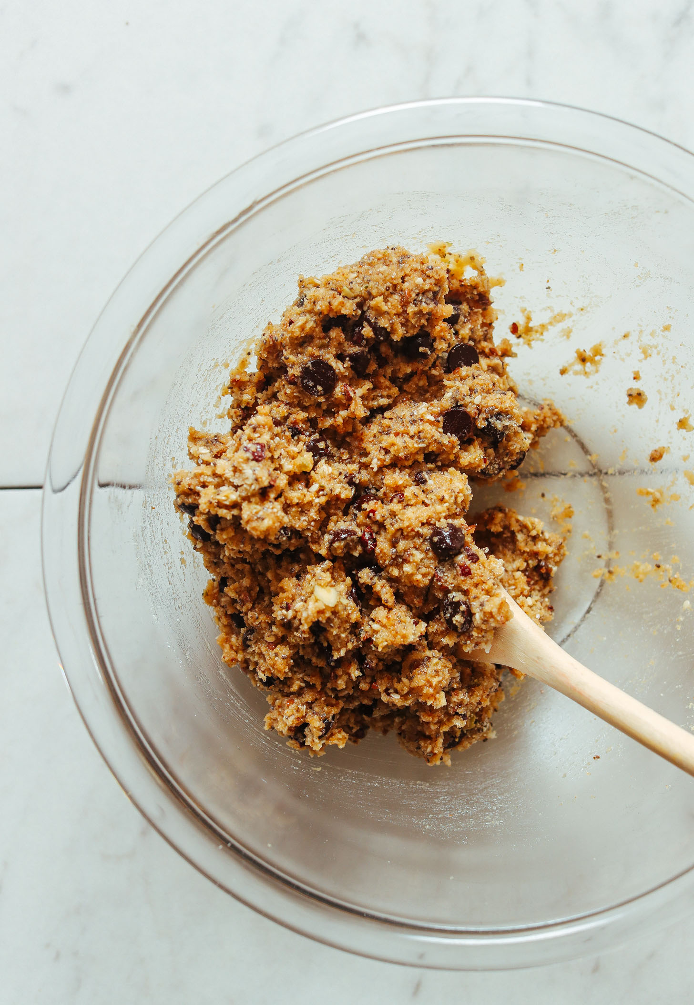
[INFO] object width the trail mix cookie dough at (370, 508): 11.9 centimeters.
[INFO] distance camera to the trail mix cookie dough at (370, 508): 29.5 centimeters.
